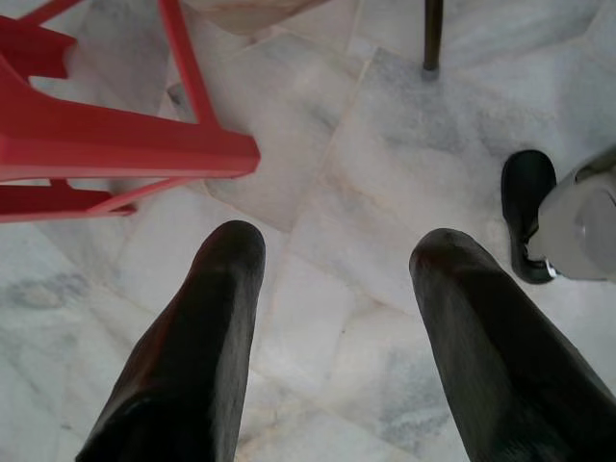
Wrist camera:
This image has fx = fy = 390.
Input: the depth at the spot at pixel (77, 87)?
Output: Seen from the camera, the spot at pixel (77, 87) lies at a depth of 0.755 metres.
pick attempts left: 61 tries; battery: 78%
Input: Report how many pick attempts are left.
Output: 61 tries
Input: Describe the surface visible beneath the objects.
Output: It is a pale floor of marble-look tiles with grey veining.
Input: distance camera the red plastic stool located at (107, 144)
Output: Seen from the camera, the red plastic stool located at (107, 144) lies at a depth of 0.389 metres.
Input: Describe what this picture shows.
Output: Two dark gripper fingers point over a pale marble-look floor, with part of a red plastic piece of furniture at the upper left, a thin dark leg at the top, and a shiny metallic object with a black part at the right.
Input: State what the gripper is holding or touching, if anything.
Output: The gripper is open and isn't holding anything.
